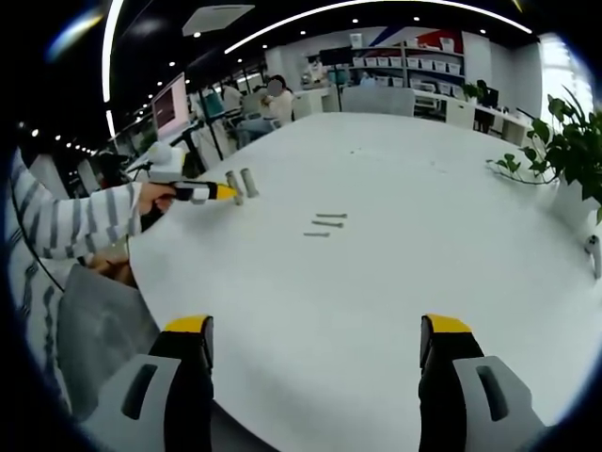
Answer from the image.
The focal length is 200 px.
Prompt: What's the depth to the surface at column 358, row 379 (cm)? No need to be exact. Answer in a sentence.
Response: Looking through the camera, the surface at column 358, row 379 is about 15 cm away.

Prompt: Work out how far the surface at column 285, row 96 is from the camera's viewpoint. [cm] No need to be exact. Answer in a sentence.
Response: The range from the camera to the surface at column 285, row 96 is 193 cm.

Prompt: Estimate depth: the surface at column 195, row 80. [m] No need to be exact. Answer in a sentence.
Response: From where the picture was taken, the surface at column 195, row 80 is about 1.43 m away.

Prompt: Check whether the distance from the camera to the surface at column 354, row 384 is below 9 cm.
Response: no

